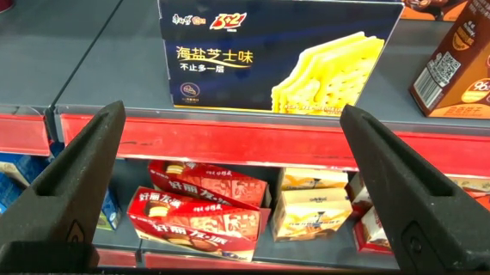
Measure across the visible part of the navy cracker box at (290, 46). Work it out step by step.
True size ≈ 15.2 cm
Endpoints: (165, 41), (382, 51)
Size in pixels = √((382 − 165)² + (51 − 41)²) = 217 px
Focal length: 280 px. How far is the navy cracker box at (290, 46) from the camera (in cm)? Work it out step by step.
Distance from the camera = focal length × true size / size in pixels = 280 × 15.2 / 217 = 19.6 cm
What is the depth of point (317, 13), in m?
0.178
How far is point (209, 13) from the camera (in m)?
0.184
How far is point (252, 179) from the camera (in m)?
0.523
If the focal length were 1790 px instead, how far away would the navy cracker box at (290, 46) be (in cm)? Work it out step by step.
Distance from the camera = focal length × true size / size in pixels = 1790 × 15.2 / 217 = 125.4 cm
